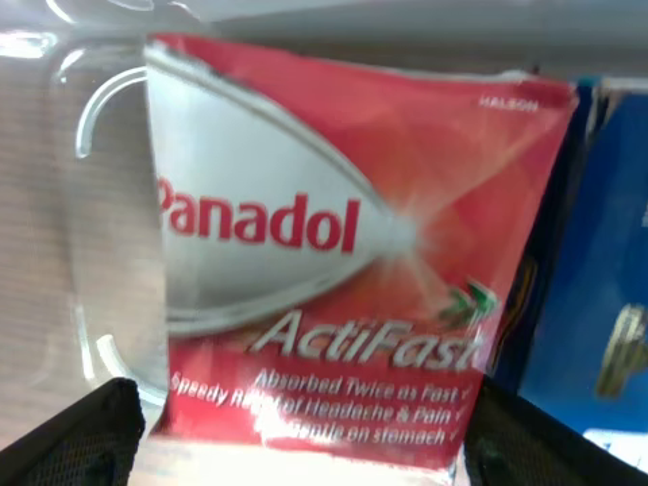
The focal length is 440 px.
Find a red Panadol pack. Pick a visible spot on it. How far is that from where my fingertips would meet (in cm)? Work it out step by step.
Where the fingertips would meet: at (284, 399), depth ≈ 9.5 cm
Red Panadol pack: at (354, 174), depth ≈ 7.0 cm
Ahead = object depth − fingertip depth = 7.0 − 9.5 = -2.5 cm
Right of the fingertips ≈ 1.1 cm
Down from the fingertips ≈ -4.5 cm
Straight-line distance = √(ahead² + right² + down²) = √((-2.5)² + 1.1² + (-4.5)²) = 5.3 cm
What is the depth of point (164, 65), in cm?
6.8
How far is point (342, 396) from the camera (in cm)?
8.0
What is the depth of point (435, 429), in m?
0.08
